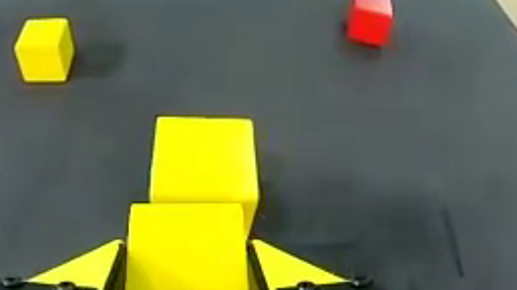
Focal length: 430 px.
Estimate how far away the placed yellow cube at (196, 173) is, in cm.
11.9
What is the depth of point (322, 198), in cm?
21.3
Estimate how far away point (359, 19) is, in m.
0.298
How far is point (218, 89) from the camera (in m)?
0.270
